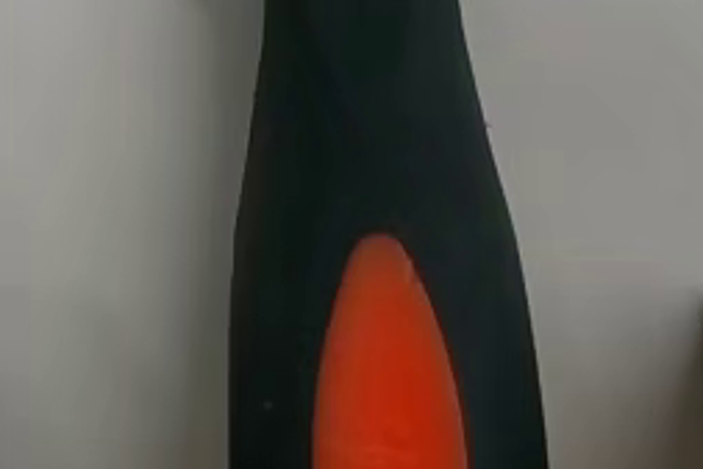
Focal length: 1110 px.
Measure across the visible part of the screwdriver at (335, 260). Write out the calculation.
Real size ≈ 2.3 cm
Edge pixels: (235, 264), (516, 254)
Size in the image = √((516 - 235)² + (264 - 254)²) = 281 px
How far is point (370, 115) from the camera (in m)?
0.09
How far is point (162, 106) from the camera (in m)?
0.11
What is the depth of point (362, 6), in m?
0.09
